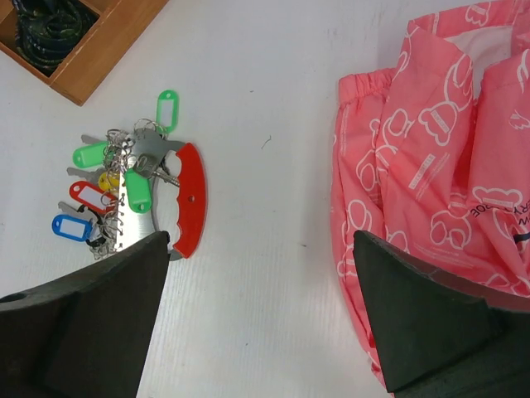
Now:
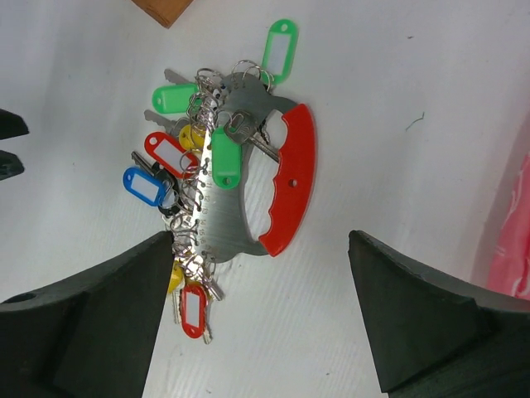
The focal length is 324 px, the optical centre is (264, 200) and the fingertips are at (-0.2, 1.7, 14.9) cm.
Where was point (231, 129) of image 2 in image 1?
[139, 168]
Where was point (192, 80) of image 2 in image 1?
[104, 139]
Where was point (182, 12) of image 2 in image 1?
[92, 93]
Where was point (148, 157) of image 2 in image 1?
[74, 203]
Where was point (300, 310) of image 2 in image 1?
[216, 296]
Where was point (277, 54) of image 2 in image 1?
[166, 113]
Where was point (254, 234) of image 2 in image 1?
[169, 244]
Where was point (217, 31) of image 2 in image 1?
[119, 103]
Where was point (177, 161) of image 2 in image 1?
[99, 200]
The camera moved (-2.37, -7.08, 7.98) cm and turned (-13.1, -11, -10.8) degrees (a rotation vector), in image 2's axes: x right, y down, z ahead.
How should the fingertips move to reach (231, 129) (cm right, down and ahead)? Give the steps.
In image 1: (139, 168)
Lens distortion: small
Corrected for the turn = (139, 168) rotated by (13.1, 11, 10.8) degrees = (216, 76)
Disparity in y = 76 - 129 = -53 px
Pixels from centre = 76 - 200 = -124 px
Depth = (focal length * move down - pixels from centre * move ahead) / disparity = (324 * (-7.08) - (-124) * 7.98) / (-53) = (-2293.92 - (-989.52)) / (-53) = -1304.4 / (-53) = 24.6 cm
Right of the camera = (x - centre x) * depth / focal length = (231 - 264) * 24.6 / 324 = -2.5 cm
Down from the camera = (y - centre y) * depth / focal length = (129 - 200) * 24.6 / 324 = -5.4 cm
Offset = (right, down, depth) - fingertips = (-2.5, -5.4, 24.6) - (-0.2, 1.7, 14.9) = (-2.3, -7.1, 9.7) cm
Would the fingertips close on that exact spot? no
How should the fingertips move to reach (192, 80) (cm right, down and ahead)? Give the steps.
In image 1: (104, 139)
Lens distortion: small
Corrected for the turn = (104, 139) rotated by (13.1, 11, 10.8) degrees = (187, 41)
Disparity in y = 41 - 80 = -39 px
Pixels from centre = 41 - 200 = -159 px
Depth = (focal length * move down - pixels from centre * move ahead) / disparity = (324 * (-7.08) - (-159) * 7.98) / (-39) = (-2293.92 - (-1268.82)) / (-39) = -1025.1 / (-39) = 26.3 cm
Right of the camera = (x - centre x) * depth / focal length = (192 - 264) * 26.3 / 324 = -5.8 cm
Down from the camera = (y - centre y) * depth / focal length = (80 - 200) * 26.3 / 324 = -9.7 cm
Offset = (right, down, depth) - fingertips = (-5.8, -9.7, 26.3) - (-0.2, 1.7, 14.9) = (-5.6, -11.4, 11.4) cm
Would the fingertips close on that exact spot? no
